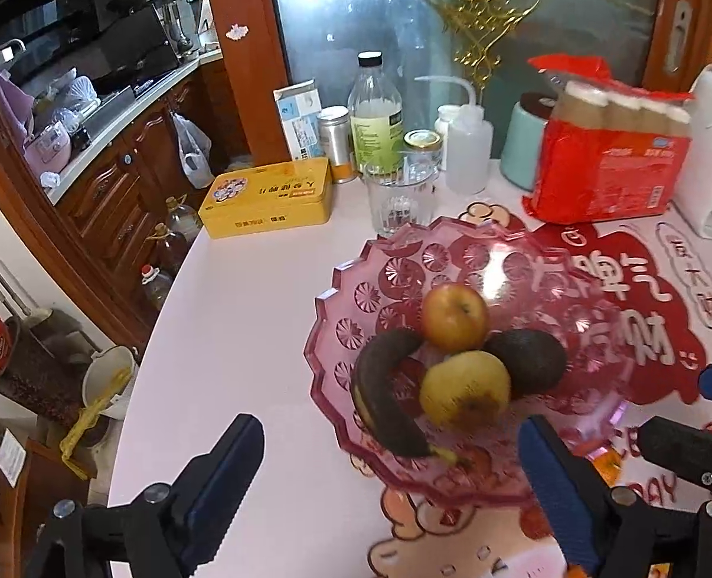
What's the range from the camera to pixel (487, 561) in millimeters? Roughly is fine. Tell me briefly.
Depth: 215 millimeters.
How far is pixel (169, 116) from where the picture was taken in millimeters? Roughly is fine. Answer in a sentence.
That's 1412 millimeters.
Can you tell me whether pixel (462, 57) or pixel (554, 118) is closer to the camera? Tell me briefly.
Closer: pixel (554, 118)
